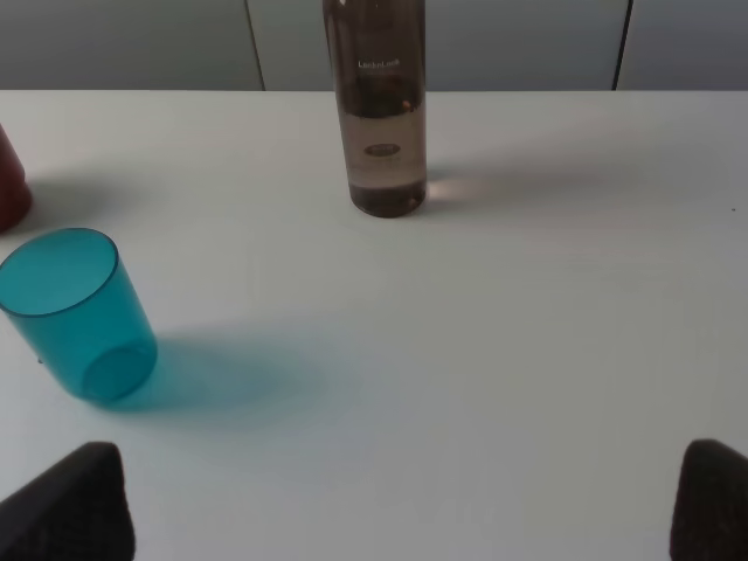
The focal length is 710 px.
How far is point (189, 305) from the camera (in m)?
0.501
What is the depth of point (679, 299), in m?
0.487
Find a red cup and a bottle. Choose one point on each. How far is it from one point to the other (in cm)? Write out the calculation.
Red cup: at (9, 180), depth ≈ 56.0 cm
Bottle: at (380, 130), depth ≈ 50.5 cm
Gap in the image plane ≈ 28.9 cm
Depth gap = 56.0 − 50.5 = 5.5 cm
Straight-line distance = √(gap in the image plane² + depth gap²) = √(28.9² + 5.5²) = 29.4 cm
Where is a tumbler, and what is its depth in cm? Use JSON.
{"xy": [76, 309], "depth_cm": 38.0}
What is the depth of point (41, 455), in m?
0.429
